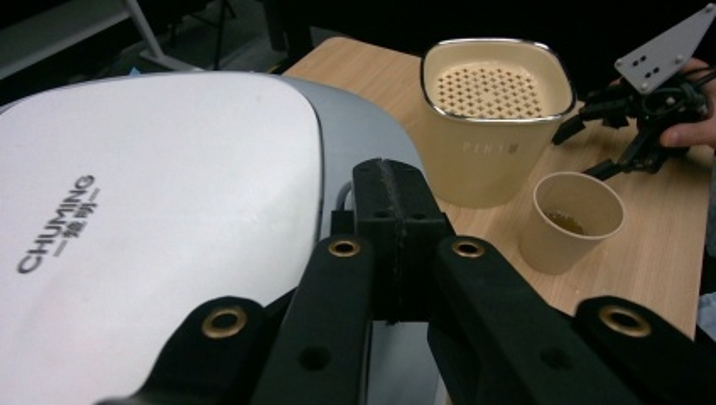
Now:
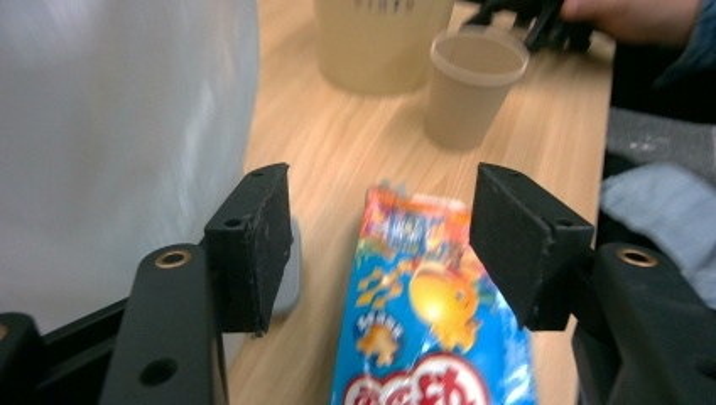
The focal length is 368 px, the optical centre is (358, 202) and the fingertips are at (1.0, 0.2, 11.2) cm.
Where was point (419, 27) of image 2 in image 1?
[515, 163]
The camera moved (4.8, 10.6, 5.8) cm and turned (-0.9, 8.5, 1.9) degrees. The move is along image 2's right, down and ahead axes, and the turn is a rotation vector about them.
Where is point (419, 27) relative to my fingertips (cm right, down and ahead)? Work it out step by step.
In image 1: (515, 163)
Lens distortion: small
Corrected for the turn = (515, 163) rotated by (0.9, -8.5, -1.9) degrees = (453, 155)
Shift in y = 155 - 27 = 128 px
Pixels from centre = 155 - 202 = -47 px
Depth = (focal length * move down - pixels from centre * move ahead) / shift = (368 * 10.6 - (-47) * 5.8) / 128 = (3900.8 - (-272.6)) / 128 = 4173.4 / 128 = 32.6 cm
Right of the camera = (x - centre x) * depth / focal length = (419 - 358) * 32.6 / 368 = 5.4 cm
Down from the camera = (y - centre y) * depth / focal length = (27 - 202) * 32.6 / 368 = -15.5 cm
From the fingertips = (right, down, depth) - fingertips = (5.4, -15.5, 32.6) - (1.0, 0.2, 11.2) = (4.4, -15.7, 21.4) cm
Between the fingers? no
